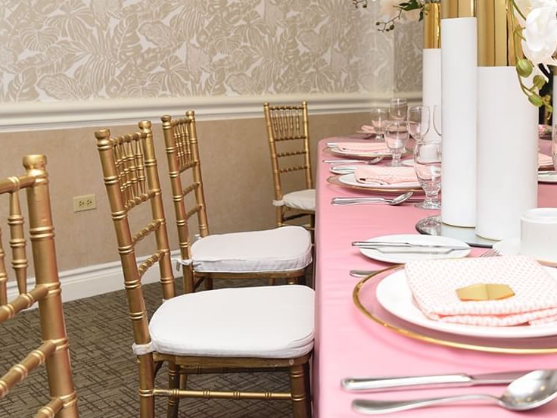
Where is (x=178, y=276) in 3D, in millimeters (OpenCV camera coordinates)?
(-563, 375, 3894)

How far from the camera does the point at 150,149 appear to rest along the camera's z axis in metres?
1.69

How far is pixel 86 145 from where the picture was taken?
334 cm

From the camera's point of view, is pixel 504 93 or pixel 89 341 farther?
pixel 89 341

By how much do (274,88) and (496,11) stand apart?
3048mm

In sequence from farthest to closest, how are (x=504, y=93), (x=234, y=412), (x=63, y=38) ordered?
(x=63, y=38) > (x=234, y=412) > (x=504, y=93)

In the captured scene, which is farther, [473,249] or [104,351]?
[104,351]

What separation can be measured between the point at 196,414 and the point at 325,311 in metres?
1.43

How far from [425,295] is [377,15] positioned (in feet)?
13.1

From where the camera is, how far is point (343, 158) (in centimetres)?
236

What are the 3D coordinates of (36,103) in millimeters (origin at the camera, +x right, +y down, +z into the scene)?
(-1115, -493, 3172)

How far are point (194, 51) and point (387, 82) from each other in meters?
1.53

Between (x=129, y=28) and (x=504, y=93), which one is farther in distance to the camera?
(x=129, y=28)

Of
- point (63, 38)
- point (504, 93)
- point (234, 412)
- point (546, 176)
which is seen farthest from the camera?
point (63, 38)

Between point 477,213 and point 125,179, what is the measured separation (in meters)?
0.82

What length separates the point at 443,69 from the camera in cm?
128

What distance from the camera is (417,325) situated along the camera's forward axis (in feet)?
2.69

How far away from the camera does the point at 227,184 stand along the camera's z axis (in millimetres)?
3982

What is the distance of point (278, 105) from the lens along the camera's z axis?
4.15 metres

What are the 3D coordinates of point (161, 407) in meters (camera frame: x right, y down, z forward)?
(-0.38, 0.65, 2.31)

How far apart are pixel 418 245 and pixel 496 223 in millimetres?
164

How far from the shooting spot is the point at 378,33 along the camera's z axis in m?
4.57

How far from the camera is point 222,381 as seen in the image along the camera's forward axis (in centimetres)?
242
